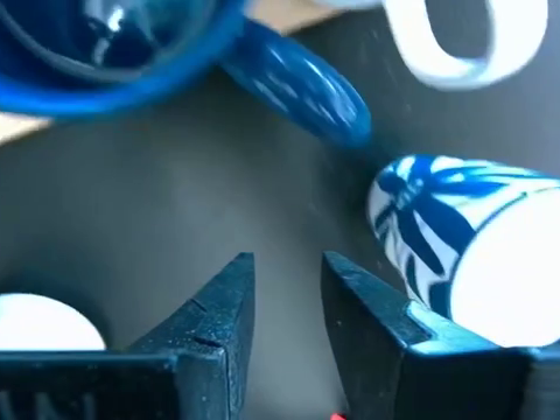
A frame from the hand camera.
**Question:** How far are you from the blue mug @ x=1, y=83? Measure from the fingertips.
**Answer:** Roughly 8.8 centimeters.

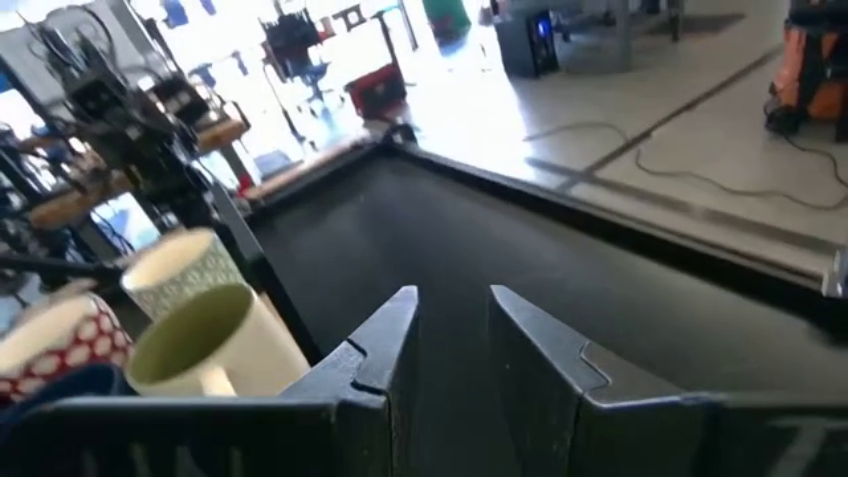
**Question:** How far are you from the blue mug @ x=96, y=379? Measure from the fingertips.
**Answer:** Roughly 32.3 centimeters.

